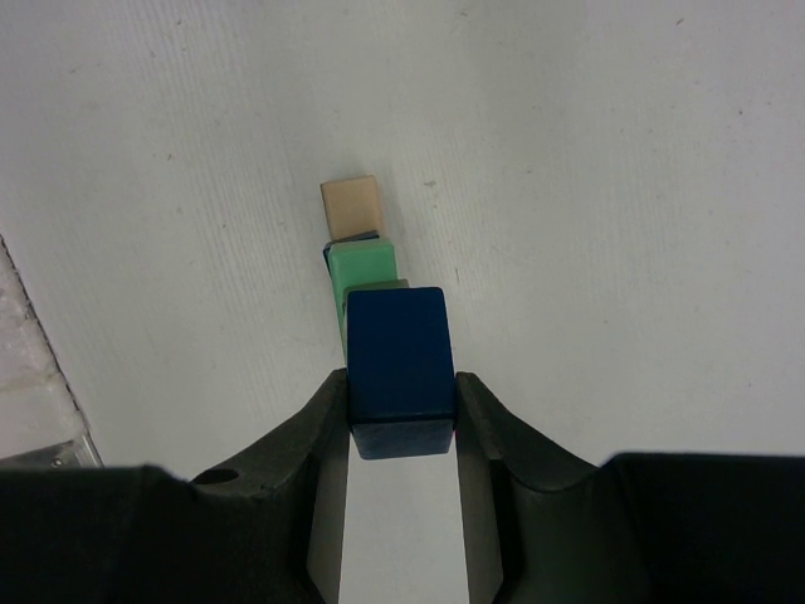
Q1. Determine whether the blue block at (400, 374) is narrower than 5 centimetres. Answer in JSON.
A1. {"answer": true}

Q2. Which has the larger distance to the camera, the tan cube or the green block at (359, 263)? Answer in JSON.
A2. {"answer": "tan cube"}

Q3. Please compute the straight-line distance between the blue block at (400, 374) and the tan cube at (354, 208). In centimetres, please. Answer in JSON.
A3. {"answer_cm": 15.5}

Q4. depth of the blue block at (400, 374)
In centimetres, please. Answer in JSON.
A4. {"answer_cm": 13.7}

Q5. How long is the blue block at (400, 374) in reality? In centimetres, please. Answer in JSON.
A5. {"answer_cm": 5.1}

